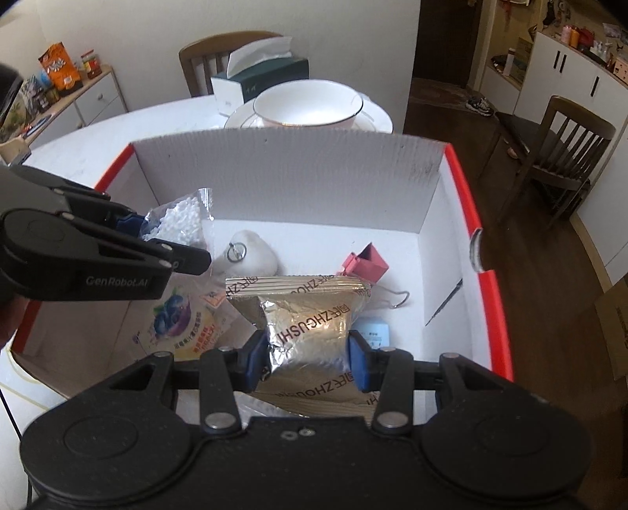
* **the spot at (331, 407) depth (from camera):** 13 centimeters
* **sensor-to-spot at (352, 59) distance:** 94 centimeters
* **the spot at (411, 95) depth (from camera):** 203 centimeters
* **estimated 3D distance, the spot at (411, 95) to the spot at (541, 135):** 155 centimeters
